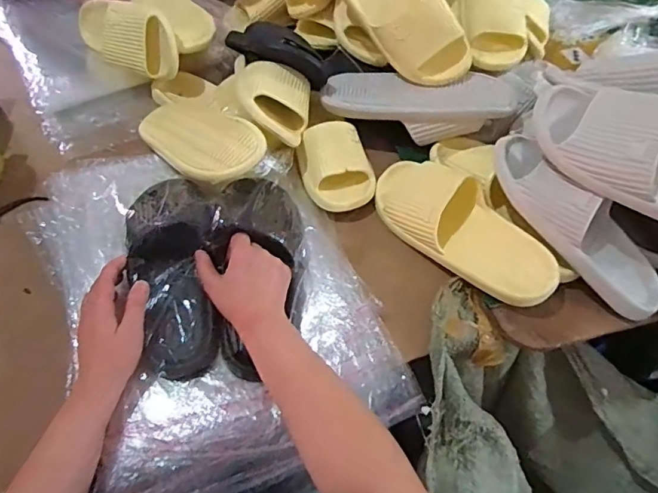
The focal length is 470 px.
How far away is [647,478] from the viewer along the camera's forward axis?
0.68 metres

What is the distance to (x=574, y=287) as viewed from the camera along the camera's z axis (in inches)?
23.70

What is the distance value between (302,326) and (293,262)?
81 millimetres

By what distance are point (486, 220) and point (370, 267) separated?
0.522 ft

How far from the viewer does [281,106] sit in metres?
0.66

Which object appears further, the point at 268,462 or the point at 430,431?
the point at 430,431

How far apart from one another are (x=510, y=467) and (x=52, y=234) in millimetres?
644

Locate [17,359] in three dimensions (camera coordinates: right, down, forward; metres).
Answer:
(-0.354, 0.128, 0.513)

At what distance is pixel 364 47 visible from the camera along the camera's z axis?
0.77 meters

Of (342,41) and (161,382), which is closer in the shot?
(161,382)

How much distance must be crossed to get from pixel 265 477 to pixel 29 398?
10.71 inches

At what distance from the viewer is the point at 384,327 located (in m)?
0.56

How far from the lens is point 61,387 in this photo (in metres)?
0.51

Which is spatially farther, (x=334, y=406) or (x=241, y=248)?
(x=241, y=248)

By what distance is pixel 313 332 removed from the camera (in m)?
0.54

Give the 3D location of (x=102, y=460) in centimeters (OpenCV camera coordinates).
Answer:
(-23.0, 21.7, 46.3)

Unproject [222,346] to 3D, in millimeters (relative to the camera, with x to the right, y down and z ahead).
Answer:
(-122, 114, 524)

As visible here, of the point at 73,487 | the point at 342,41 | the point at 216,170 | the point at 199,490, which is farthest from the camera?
the point at 342,41

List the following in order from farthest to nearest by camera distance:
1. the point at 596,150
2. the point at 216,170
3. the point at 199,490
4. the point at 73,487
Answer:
the point at 216,170, the point at 596,150, the point at 199,490, the point at 73,487

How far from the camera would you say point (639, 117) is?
51.6 centimetres

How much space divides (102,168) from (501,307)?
578mm

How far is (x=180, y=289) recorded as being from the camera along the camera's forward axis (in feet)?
1.76

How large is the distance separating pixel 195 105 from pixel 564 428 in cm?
77.1
